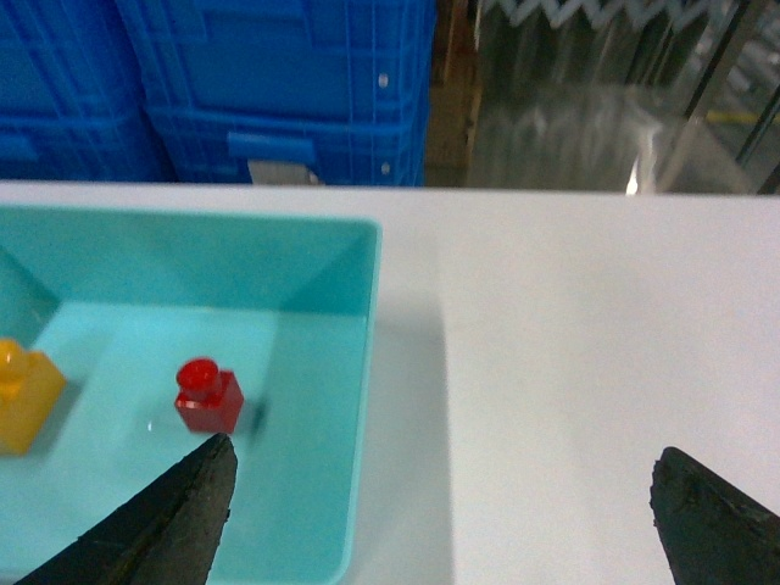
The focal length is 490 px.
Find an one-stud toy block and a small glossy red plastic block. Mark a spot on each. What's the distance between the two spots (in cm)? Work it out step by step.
One-stud toy block: at (31, 380), depth ≈ 32.8 cm
Small glossy red plastic block: at (210, 401), depth ≈ 31.5 cm
Difference across the image ≈ 12.6 cm
Depth difference = 32.8 − 31.5 = 1.3 cm
Total distance = √(difference across the image² + depth difference²) = √(12.6² + 1.3²) = 12.7 cm
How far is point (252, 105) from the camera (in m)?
0.548
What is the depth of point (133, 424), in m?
0.342
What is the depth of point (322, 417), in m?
0.352
